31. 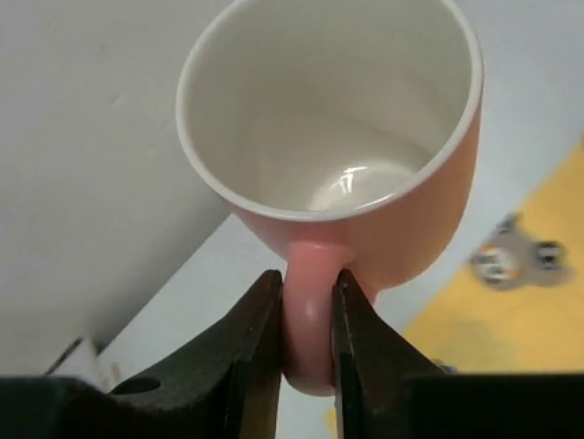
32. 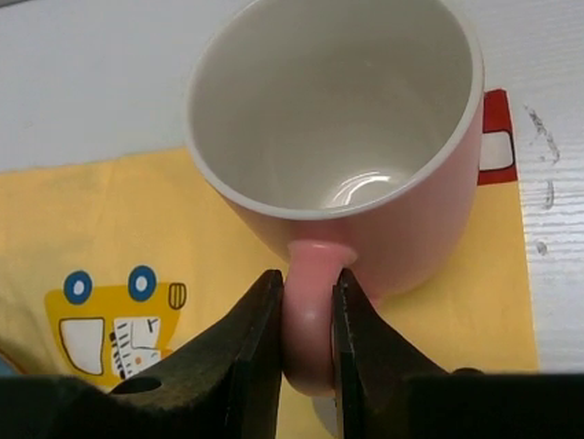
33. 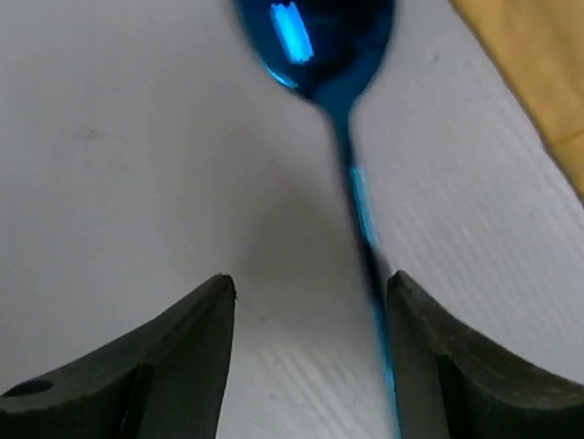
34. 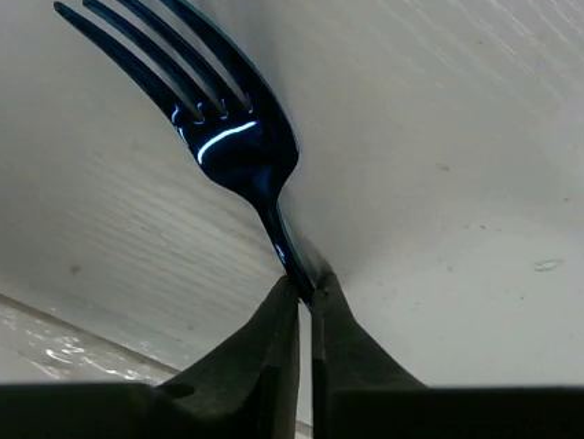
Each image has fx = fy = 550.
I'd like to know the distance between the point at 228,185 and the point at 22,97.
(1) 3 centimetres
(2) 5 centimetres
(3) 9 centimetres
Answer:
2
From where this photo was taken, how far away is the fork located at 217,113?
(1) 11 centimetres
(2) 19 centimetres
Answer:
1
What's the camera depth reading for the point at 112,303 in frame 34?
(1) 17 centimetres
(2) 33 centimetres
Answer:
1
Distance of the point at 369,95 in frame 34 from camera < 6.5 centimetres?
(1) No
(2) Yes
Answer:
1
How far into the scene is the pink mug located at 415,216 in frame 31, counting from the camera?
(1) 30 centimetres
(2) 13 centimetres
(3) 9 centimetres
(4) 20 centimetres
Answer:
2
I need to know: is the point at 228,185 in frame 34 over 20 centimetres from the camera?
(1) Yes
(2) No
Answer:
2
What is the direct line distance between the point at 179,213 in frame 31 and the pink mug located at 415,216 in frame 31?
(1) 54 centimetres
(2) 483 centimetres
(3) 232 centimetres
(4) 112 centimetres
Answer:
1
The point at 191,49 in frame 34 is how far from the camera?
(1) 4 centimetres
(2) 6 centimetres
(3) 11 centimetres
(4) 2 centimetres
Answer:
3
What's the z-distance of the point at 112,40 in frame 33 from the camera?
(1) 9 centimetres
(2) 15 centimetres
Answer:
2
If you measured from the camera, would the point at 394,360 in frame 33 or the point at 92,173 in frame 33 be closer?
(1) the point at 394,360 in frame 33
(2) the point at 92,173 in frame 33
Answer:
1
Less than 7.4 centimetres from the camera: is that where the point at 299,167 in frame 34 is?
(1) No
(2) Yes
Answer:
1
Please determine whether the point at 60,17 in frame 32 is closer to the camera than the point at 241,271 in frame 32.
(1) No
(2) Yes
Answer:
1
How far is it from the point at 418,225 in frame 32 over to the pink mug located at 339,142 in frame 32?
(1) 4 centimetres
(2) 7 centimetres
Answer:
2
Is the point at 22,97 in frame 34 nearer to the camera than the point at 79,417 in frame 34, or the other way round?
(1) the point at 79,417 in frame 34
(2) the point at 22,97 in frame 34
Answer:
1
